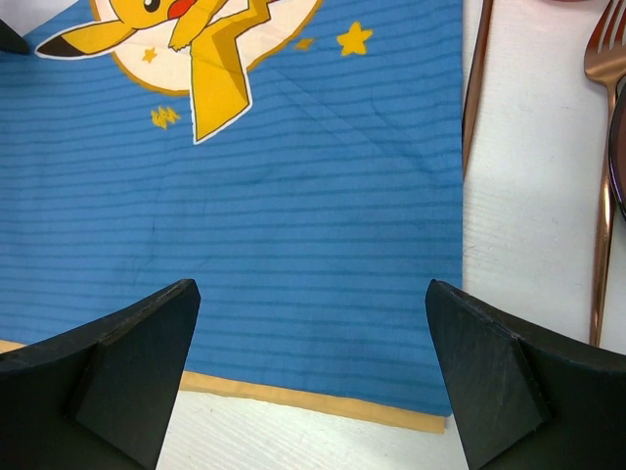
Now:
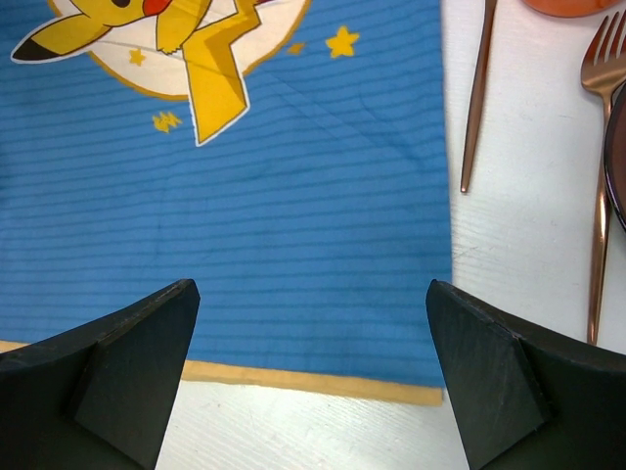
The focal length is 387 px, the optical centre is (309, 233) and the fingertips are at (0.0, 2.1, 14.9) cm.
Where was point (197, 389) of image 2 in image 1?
[190, 397]
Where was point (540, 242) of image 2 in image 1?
[541, 240]
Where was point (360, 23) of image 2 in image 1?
[374, 19]
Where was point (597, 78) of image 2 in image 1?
[600, 67]
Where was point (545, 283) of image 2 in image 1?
[546, 283]
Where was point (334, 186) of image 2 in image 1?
[340, 197]
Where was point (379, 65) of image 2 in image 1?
[393, 66]
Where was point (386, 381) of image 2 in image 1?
[387, 405]
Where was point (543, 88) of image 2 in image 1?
[544, 78]
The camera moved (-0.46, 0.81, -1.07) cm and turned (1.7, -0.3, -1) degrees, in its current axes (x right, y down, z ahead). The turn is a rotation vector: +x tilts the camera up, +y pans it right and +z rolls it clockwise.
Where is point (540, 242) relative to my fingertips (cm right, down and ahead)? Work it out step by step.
Match in image 1: (541, 240)
Lens distortion: small
Without the rotation = (541, 240) rotated by (-1.7, 0.3, 1) degrees = (544, 256)
Shift in y = 256 - 242 = 14 px
Pixels from centre = 256 - 233 = 23 px
Depth = (focal length * move down - pixels from centre * move ahead) / shift = (387 * 0.81 - 23 * (-1.07)) / 14 = (313.47 - (-24.61)) / 14 = 338.08 / 14 = 24.1 cm
Right of the camera: about 14.6 cm
Down from the camera: about 0.6 cm
Offset = (right, down, depth) - fingertips = (14.6, 0.6, 24.1) - (0.0, 2.1, 14.9) = (14.6, -1.5, 9.2) cm
Between the fingers? no
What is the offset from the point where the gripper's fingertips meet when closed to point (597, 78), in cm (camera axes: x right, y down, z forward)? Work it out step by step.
Match in image 1: (600, 67)
Lens distortion: small
Without the rotation = (600, 67) rotated by (-1.7, 0.3, 1) degrees = (602, 85)
Shift in y = 85 - 78 = 7 px, too small to triangulate
Depth by eye: about 24.1 cm
Right of the camera: about 18.2 cm
Down from the camera: about -9.8 cm
Offset = (right, down, depth) - fingertips = (18.2, -9.8, 24.1) - (0.0, 2.1, 14.9) = (18.2, -11.9, 9.2) cm
Between the fingers? no
